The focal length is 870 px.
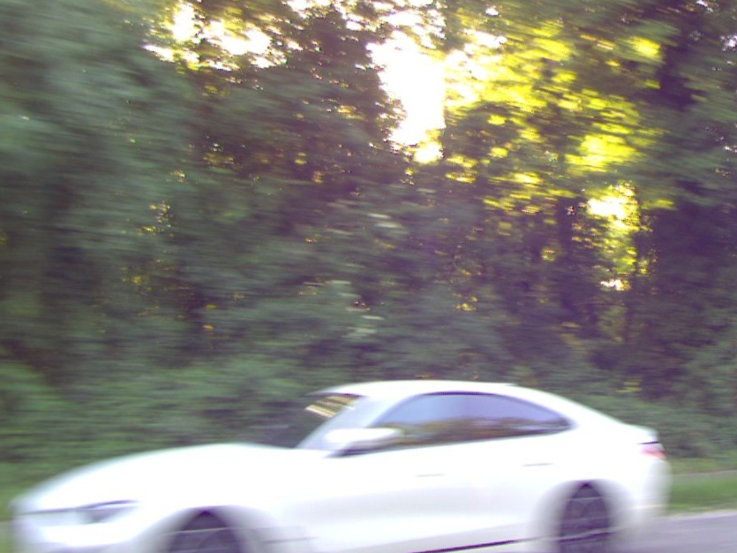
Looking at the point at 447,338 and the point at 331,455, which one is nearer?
the point at 331,455

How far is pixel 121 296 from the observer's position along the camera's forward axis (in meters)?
14.1

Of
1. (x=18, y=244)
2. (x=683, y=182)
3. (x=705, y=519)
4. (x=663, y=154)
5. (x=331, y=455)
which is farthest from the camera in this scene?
(x=683, y=182)

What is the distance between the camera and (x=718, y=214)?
56.1 ft

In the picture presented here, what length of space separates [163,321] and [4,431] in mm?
3065

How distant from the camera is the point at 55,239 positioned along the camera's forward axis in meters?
13.3

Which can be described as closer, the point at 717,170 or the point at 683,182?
the point at 717,170

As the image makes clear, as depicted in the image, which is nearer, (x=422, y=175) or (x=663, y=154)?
(x=663, y=154)

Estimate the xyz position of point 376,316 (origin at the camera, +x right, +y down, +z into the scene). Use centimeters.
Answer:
(16, 69, 1543)

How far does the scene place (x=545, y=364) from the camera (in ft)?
56.6

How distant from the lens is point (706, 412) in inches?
641

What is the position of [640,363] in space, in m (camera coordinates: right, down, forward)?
(6.09, 1.86, 18.86)

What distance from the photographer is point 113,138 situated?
1148 cm

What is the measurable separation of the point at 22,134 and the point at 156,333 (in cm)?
418

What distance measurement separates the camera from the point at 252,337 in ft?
44.3

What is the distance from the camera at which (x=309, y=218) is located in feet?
59.0

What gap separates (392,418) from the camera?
7.06 metres

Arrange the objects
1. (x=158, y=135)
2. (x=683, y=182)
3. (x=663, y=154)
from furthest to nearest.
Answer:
(x=683, y=182) → (x=663, y=154) → (x=158, y=135)

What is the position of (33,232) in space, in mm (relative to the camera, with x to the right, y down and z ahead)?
(-4256, -514, 11904)

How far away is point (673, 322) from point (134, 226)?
10607 mm

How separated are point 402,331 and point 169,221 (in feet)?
13.6

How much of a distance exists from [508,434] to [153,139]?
32.5 ft

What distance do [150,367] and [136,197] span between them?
2.54 m
